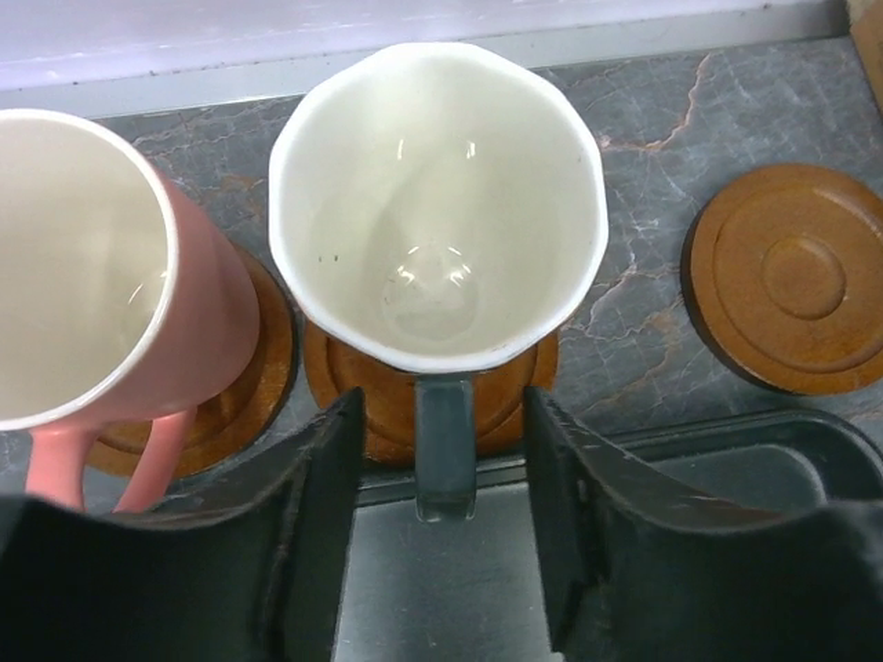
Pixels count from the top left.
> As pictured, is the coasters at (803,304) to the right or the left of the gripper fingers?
right
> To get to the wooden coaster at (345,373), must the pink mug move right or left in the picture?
right
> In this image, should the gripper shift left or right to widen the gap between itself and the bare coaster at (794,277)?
left
